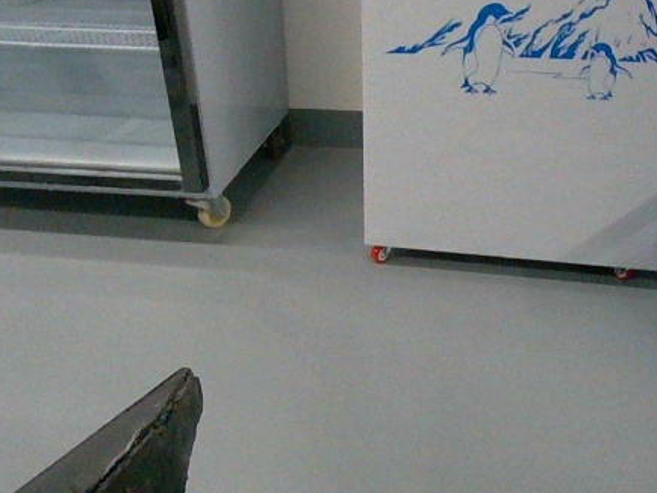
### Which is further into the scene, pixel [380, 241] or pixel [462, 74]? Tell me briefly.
Pixel [380, 241], it's more distant.

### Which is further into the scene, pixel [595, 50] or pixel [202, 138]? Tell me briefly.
Pixel [202, 138], it's more distant.

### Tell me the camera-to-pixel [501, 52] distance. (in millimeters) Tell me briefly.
Around 807 millimetres.

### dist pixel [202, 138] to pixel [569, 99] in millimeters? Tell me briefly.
It's about 554 millimetres.

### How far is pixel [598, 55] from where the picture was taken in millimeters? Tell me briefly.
It's 782 millimetres away.

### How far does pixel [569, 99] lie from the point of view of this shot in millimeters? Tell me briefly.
818 millimetres, roughly.

